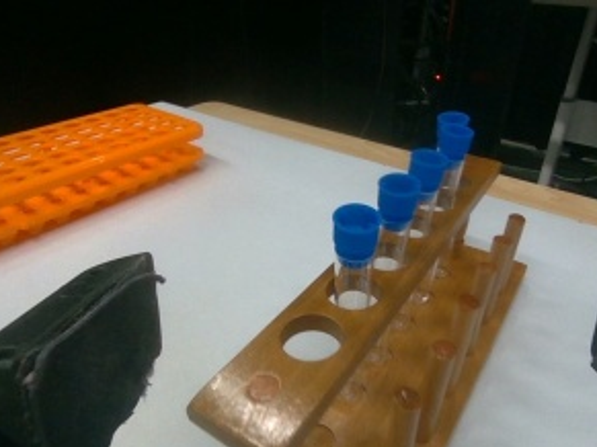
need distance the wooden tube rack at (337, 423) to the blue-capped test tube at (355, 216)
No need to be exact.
About 11 cm apart.

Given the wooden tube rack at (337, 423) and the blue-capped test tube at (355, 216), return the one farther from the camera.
The wooden tube rack is farther.

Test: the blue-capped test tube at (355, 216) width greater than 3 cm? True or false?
false

